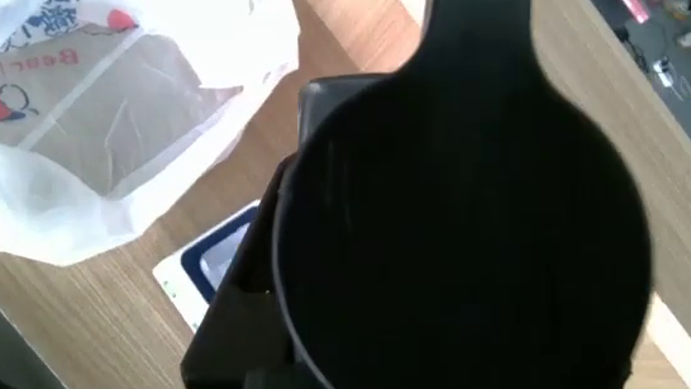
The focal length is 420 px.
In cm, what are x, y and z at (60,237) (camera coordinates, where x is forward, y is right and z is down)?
(31.0, -21.8, 3.3)

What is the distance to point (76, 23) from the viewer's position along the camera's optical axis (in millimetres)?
367

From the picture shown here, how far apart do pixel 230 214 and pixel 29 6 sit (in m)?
0.24

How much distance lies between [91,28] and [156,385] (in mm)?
326

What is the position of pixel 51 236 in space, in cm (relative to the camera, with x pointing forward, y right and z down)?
(30.6, -22.2, 3.2)

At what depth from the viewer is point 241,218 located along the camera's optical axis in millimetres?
388

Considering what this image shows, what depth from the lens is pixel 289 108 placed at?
1.494 ft

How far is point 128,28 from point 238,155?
15.6 centimetres

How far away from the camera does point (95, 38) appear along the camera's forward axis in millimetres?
375

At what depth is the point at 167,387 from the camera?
347 millimetres

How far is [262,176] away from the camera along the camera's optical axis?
423 mm

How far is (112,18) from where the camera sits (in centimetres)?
37.5

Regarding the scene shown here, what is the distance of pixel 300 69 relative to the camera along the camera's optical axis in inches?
18.67

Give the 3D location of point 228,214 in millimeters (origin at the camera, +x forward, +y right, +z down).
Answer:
(396, -112, 19)

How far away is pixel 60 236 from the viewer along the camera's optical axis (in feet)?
1.02

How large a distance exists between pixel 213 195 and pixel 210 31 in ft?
0.50
